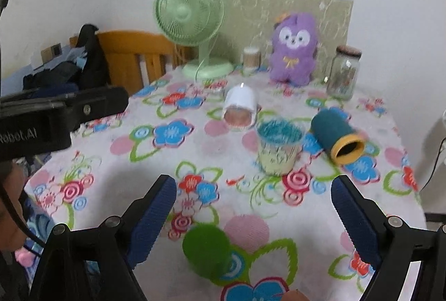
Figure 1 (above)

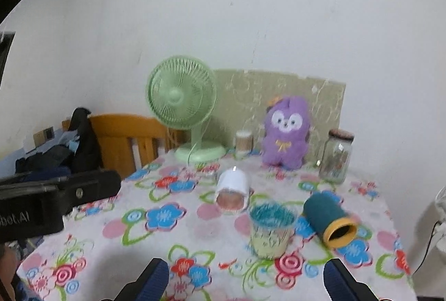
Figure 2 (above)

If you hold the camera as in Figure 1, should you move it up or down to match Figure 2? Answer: up
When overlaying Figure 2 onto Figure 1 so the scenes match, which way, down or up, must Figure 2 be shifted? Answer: up
